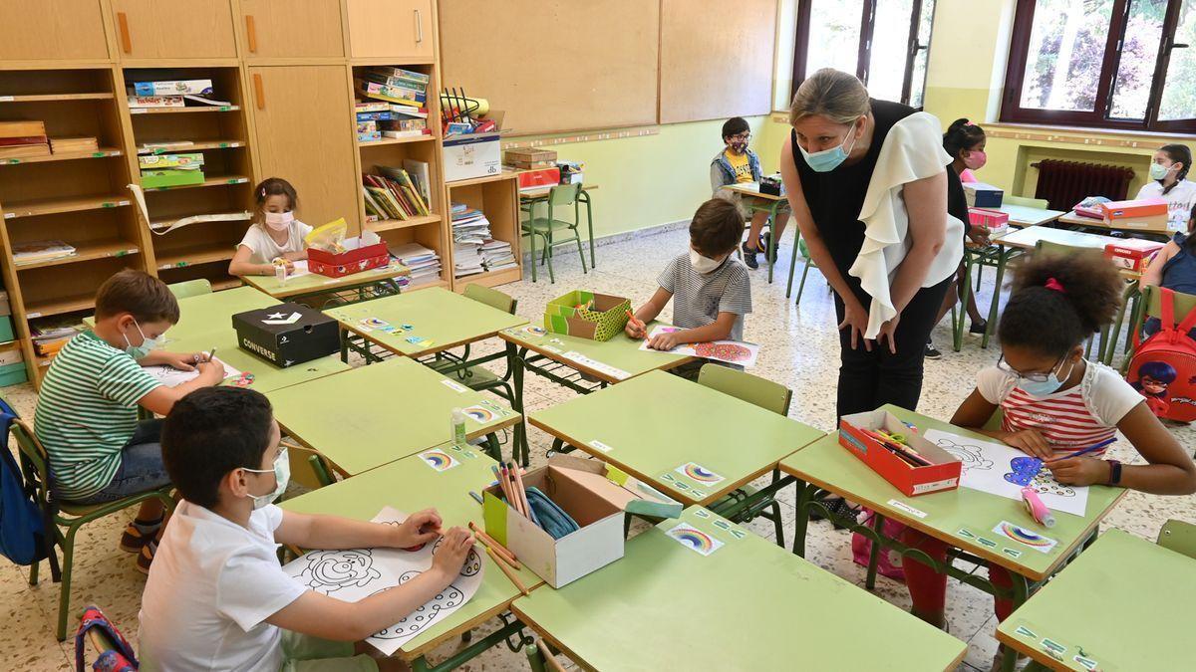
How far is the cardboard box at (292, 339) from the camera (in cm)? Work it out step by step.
Opposite edges: (238, 346), (339, 323)
Physical span ≈ 37.3 cm
Apparent span = √((339 − 238)² + (346 − 323)²) = 104 px
Focal length ≈ 790 px
Distance from the camera = focal length × physical span ÷ apparent span = 790 × 37.3 ÷ 104 = 283.3 cm
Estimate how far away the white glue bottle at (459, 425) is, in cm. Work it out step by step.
Opposite edges: (458, 409), (459, 446)
Physical span ≈ 10.5 cm
Apparent span = √((459 − 458)² + (446 − 409)²) = 37 px
Distance from the camera = focal length × physical span ÷ apparent span = 790 × 10.5 ÷ 37 = 224.2 cm
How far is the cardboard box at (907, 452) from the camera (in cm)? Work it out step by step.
Opposite edges: (845, 416), (953, 489)
Physical span ≈ 33.0 cm
Apparent span = √((953 − 845)² + (489 − 416)²) = 130 px
Distance from the camera = focal length × physical span ÷ apparent span = 790 × 33.0 ÷ 130 = 200.5 cm
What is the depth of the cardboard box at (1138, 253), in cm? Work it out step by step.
Opposite edges: (1105, 246), (1156, 253)
Physical span ≈ 29.2 cm
Apparent span = √((1156 − 1105)² + (253 − 246)²) = 51 px
Distance from the camera = focal length × physical span ÷ apparent span = 790 × 29.2 ÷ 51 = 452.3 cm
